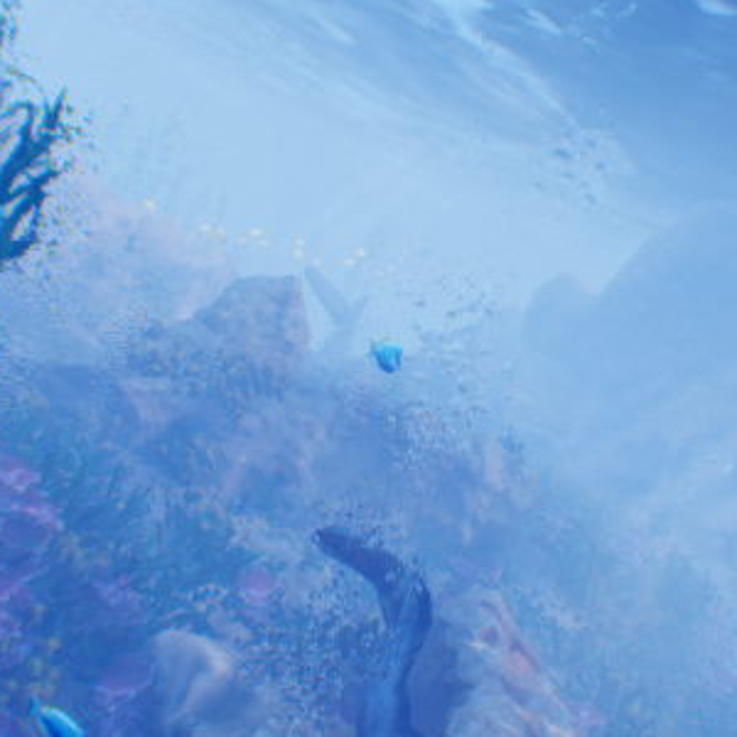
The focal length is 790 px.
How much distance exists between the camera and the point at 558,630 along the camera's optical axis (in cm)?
1549

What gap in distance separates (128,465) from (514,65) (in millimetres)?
16351

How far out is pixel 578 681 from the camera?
45.4 feet

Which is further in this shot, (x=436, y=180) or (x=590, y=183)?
(x=436, y=180)

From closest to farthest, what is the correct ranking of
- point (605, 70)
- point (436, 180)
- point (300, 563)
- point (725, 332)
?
point (300, 563) → point (605, 70) → point (725, 332) → point (436, 180)

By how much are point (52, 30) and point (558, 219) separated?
57.1 metres

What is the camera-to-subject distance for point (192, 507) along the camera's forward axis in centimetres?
1455

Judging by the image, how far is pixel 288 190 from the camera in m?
64.2

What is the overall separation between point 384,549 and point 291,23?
26.5 metres

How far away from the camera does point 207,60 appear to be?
5168 centimetres

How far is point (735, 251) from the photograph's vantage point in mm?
25999

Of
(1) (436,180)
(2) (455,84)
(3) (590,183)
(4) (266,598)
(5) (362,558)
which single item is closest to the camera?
(5) (362,558)

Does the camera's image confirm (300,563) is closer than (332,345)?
Yes

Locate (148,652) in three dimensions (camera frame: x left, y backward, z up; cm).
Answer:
(292, -1098, -385)

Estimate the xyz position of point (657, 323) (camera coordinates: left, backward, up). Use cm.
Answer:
(-1090, -2851, 169)

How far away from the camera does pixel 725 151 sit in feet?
71.5

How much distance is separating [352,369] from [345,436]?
41.1 feet

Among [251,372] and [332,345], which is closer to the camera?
[251,372]

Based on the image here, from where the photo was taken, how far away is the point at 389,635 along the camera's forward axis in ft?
32.5

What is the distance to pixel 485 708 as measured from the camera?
29.1 ft

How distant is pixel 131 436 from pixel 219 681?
598 centimetres

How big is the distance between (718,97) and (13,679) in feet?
60.0

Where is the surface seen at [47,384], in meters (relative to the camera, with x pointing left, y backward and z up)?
(6.02, -15.68, -0.31)
